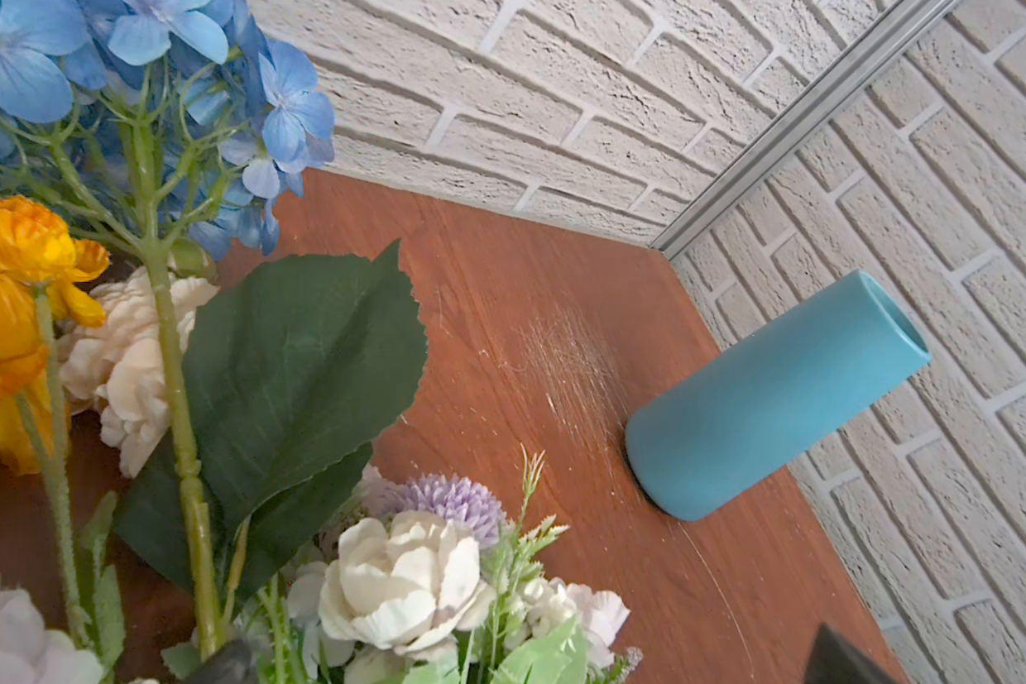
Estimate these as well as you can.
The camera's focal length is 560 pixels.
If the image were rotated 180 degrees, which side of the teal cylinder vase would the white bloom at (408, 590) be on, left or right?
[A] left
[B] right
B
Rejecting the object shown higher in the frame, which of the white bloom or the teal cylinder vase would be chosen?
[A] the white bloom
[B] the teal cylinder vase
A
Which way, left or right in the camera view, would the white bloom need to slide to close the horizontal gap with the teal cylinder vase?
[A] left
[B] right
B
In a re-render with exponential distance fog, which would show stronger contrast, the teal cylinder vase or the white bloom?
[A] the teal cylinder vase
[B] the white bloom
B
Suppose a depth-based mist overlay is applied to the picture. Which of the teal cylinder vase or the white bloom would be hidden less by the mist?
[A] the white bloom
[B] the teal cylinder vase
A
